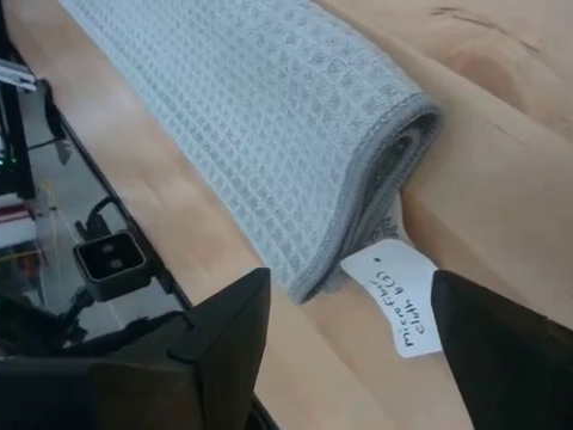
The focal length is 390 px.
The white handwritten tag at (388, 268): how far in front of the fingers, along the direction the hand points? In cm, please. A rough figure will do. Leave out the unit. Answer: 4
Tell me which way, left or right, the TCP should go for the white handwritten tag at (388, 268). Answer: right
